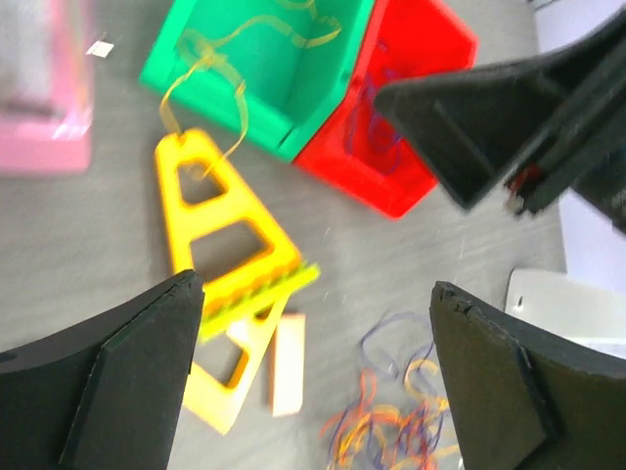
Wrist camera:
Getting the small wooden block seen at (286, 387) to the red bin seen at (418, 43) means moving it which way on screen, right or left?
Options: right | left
right
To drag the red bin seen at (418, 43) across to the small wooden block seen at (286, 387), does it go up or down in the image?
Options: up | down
down
